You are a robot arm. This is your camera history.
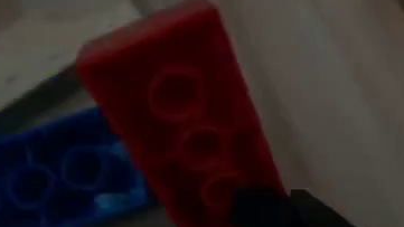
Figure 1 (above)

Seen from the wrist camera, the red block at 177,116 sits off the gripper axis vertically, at three centimetres up.
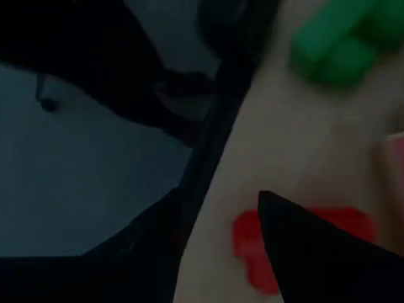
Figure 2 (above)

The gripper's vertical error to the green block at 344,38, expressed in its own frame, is six centimetres up.
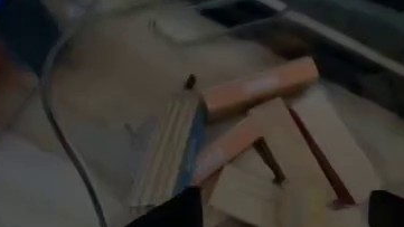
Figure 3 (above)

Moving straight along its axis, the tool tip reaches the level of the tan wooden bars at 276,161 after eleven centimetres.
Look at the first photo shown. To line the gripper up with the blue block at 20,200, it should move eight centimetres to the left and zero centimetres up.
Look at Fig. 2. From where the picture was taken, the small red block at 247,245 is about thirteen centimetres away.
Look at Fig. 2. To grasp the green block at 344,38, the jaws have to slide right.
